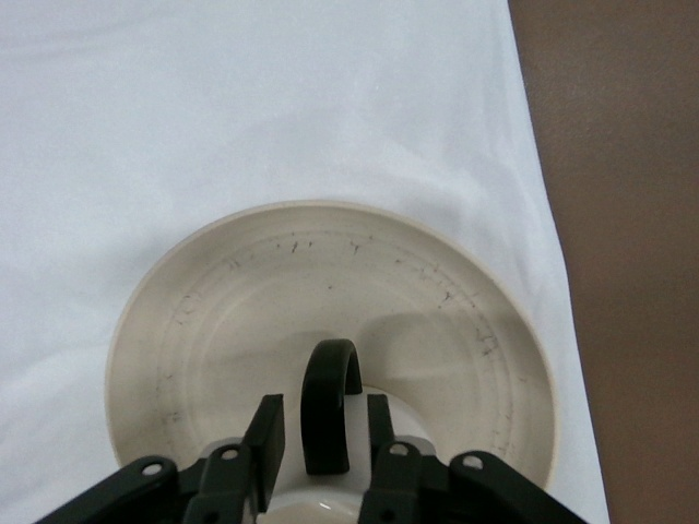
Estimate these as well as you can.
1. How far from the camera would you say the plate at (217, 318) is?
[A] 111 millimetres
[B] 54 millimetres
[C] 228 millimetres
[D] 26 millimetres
[C]
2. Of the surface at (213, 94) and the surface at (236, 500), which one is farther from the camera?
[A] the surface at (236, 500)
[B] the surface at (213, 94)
[B]
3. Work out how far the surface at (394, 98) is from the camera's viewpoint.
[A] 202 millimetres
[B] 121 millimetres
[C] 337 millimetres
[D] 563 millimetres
[A]
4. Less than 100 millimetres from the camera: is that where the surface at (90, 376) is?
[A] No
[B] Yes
[A]
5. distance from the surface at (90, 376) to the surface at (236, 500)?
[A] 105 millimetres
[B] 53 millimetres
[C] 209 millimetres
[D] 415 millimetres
[C]
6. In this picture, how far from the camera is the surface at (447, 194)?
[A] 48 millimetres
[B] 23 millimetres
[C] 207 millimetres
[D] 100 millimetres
[C]
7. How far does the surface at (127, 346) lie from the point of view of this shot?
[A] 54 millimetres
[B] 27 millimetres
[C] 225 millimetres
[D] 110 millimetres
[C]
